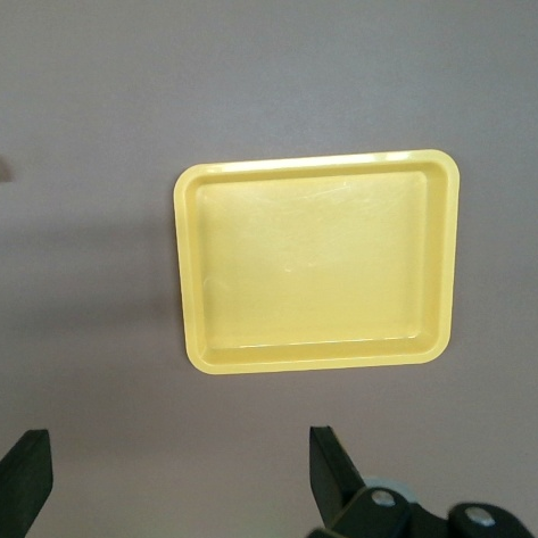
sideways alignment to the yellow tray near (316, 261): Right by 15.0 cm
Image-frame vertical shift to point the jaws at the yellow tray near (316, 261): Up
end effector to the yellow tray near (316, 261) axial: 39.9 cm
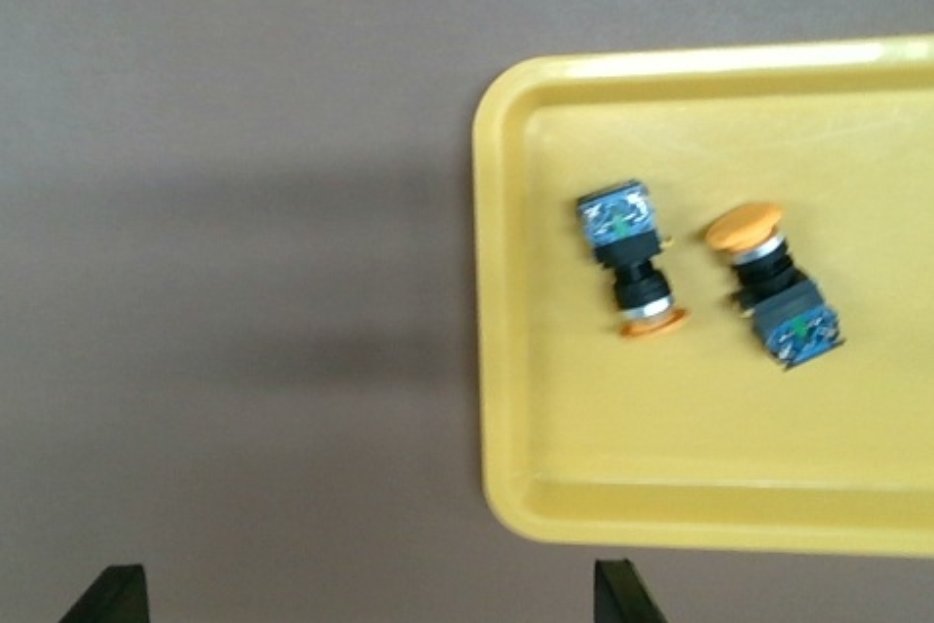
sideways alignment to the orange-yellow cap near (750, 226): Right by 17.2 cm
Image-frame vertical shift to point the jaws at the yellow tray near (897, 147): Up
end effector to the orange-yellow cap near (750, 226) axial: 20.8 cm
